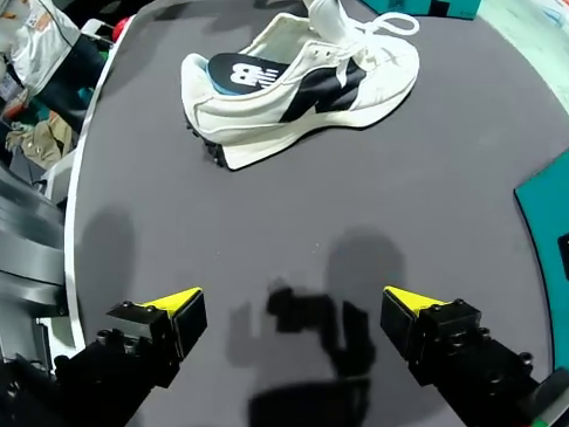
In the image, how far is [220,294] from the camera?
231mm

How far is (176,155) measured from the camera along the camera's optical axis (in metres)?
0.292

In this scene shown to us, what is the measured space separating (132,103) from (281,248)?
0.371 meters

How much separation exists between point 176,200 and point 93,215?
0.162 metres

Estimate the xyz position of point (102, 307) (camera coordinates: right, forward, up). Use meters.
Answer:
(-0.240, 0.244, -0.125)

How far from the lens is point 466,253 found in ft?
0.666

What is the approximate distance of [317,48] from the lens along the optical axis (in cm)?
17.2

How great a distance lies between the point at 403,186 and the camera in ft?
0.774

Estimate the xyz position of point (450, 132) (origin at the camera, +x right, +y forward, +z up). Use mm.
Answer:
(205, 246, 99)

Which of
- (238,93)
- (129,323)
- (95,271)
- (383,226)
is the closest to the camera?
(129,323)

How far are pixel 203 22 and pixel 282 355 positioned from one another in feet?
2.044

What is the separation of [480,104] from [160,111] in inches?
19.08

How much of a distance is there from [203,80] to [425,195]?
0.241 meters

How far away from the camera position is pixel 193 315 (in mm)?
101

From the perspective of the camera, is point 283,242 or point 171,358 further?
point 283,242

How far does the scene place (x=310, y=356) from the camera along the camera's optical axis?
0.200 metres

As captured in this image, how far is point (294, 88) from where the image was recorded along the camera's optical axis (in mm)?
195

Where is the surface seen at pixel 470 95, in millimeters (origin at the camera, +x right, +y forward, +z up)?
(274, 259, 173)

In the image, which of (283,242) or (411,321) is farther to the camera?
(283,242)

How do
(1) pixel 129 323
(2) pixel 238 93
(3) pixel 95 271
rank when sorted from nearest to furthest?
(1) pixel 129 323 → (2) pixel 238 93 → (3) pixel 95 271

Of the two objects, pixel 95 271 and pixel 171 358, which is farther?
pixel 95 271

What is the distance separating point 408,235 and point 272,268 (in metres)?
0.136

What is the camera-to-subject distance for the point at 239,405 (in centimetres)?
19.1
